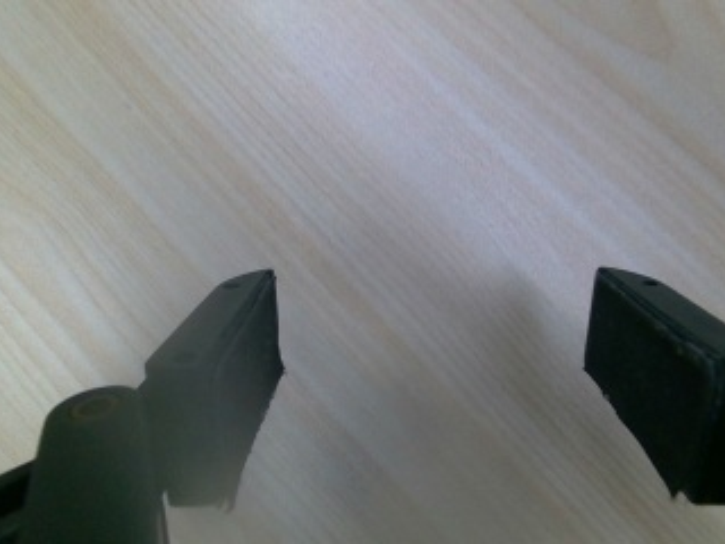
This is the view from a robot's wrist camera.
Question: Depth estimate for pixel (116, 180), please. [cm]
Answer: 14.2

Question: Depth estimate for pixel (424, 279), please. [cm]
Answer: 13.4

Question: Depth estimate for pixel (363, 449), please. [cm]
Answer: 13.7

